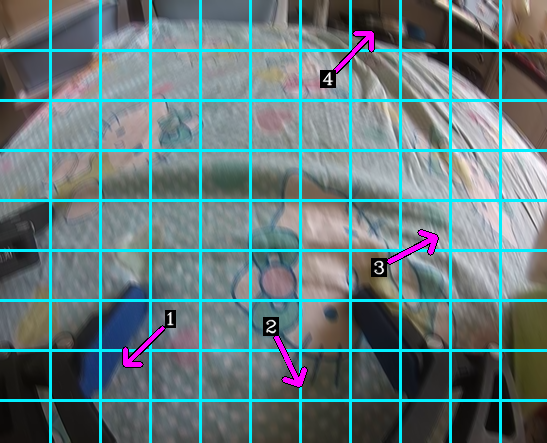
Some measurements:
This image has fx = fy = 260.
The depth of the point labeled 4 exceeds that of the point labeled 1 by 60.9 centimetres.
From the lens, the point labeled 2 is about 8.3 centimetres away.
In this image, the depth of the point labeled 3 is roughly 13.1 centimetres.
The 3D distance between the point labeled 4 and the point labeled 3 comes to 91.7 centimetres.
